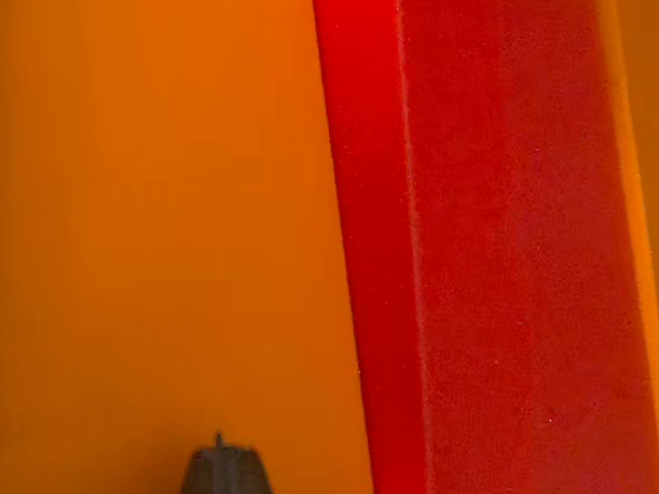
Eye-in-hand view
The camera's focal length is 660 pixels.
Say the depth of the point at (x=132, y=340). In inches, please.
Close to 3.7 in.
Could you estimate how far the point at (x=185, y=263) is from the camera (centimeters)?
10.2 cm.
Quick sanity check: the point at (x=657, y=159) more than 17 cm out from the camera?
yes
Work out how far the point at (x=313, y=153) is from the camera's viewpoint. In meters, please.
Depth: 0.131 m.
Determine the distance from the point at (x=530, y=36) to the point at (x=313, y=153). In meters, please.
They're about 0.086 m apart.
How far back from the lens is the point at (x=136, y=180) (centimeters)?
9.6 cm or so.
